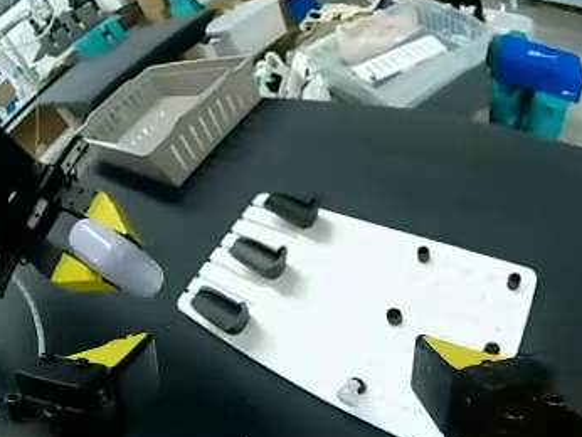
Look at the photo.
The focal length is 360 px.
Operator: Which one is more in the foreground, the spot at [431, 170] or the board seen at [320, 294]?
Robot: The board seen at [320, 294].
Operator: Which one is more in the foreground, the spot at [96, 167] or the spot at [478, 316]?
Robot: The spot at [478, 316].
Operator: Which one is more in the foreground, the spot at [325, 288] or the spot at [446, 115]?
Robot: The spot at [325, 288].
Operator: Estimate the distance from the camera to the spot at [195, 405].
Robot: 0.272 m.
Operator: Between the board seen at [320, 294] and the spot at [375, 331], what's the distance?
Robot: 0.060 m.
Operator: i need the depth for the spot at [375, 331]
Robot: 0.259 m.
